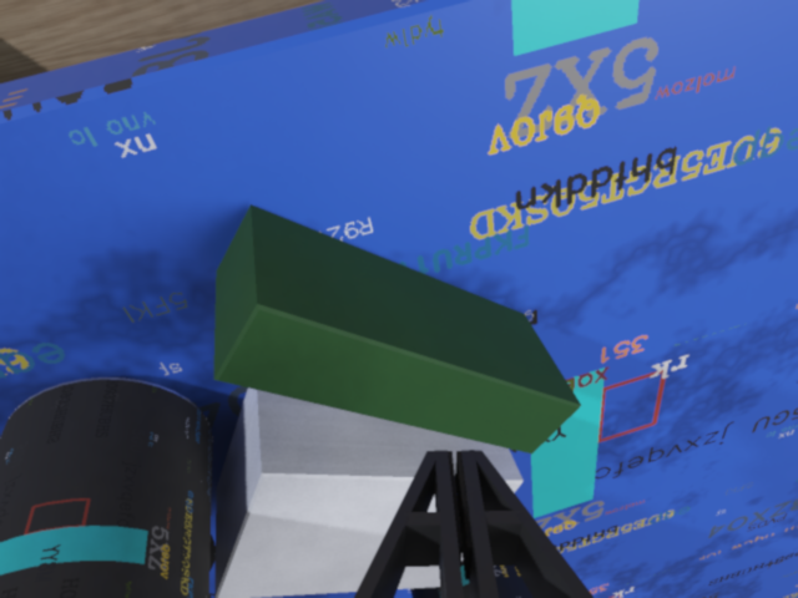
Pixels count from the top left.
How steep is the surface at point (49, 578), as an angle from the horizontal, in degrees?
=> 90°
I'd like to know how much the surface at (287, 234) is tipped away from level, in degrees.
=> 90°
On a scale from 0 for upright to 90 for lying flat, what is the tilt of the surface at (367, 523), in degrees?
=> 90°
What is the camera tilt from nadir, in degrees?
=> 41°
